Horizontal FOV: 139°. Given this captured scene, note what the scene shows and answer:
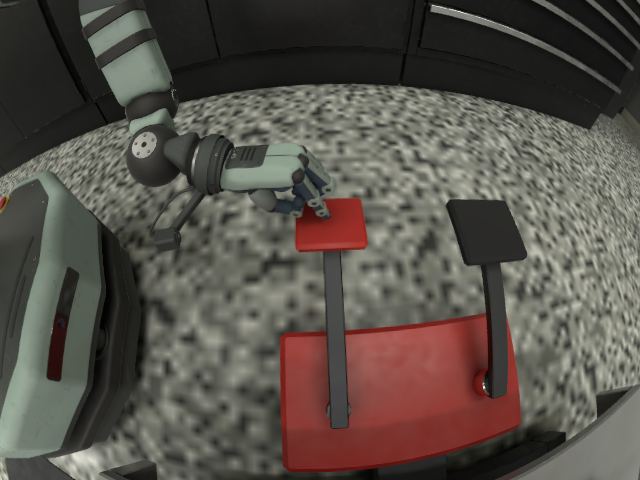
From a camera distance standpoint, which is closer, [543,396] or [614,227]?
[543,396]

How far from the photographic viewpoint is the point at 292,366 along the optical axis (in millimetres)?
298

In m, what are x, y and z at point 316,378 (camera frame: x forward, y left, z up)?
(0.290, 0.004, -0.169)

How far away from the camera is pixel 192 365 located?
0.361 meters

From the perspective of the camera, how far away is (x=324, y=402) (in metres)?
0.275

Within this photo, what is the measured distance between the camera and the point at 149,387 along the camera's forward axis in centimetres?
33.5

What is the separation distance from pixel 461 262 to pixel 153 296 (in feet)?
1.912

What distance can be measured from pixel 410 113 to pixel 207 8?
66.6cm

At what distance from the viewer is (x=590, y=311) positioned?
1.188ft

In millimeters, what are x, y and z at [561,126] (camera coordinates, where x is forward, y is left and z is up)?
(736, -1072, 504)

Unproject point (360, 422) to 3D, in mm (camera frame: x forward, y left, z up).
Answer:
(260, -49, -219)

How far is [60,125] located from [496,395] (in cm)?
161.7

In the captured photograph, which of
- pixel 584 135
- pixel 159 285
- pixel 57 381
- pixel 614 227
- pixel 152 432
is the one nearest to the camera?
pixel 57 381

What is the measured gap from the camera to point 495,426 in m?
0.236

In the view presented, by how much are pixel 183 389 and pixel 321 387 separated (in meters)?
0.239

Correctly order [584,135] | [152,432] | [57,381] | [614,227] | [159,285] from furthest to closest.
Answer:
[584,135], [614,227], [159,285], [152,432], [57,381]

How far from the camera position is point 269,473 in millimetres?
276

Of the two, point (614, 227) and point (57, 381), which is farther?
point (614, 227)

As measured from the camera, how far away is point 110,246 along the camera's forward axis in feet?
1.159

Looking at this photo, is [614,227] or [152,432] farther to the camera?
[614,227]

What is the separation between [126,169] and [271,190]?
64.1cm

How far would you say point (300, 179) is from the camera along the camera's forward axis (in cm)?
23.1

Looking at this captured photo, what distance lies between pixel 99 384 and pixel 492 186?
2.829 ft
